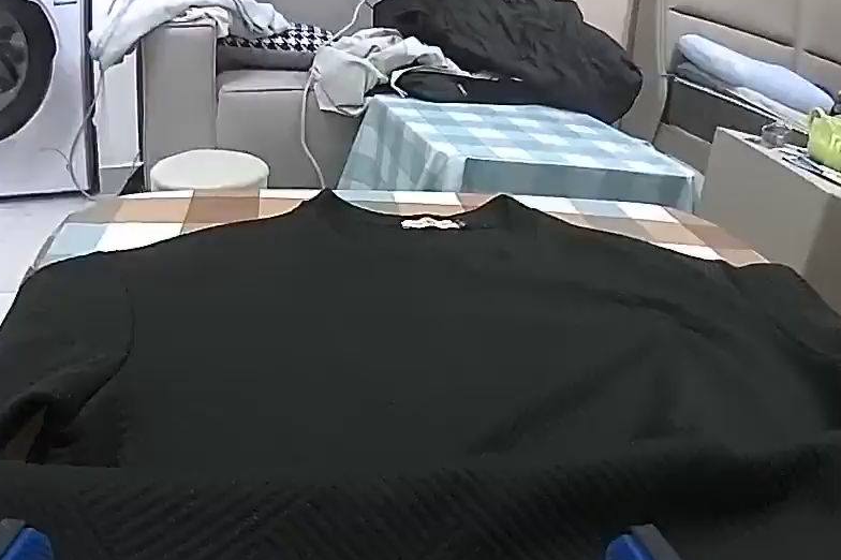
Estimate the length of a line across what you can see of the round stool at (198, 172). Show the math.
Physical size ≈ 33.9 cm
Endpoints: (148, 172), (269, 172)
Apparent size = 269 − 148 = 121 px
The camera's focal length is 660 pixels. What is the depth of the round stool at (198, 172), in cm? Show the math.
Distance from the camera = focal length × physical size / apparent size = 660 × 33.9 / 121 = 184.9 cm
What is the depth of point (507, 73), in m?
1.901
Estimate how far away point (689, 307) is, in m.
0.624
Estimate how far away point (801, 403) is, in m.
0.485
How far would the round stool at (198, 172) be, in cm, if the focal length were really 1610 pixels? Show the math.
Distance from the camera = focal length × physical size / apparent size = 1610 × 33.9 / 121 = 451.1 cm
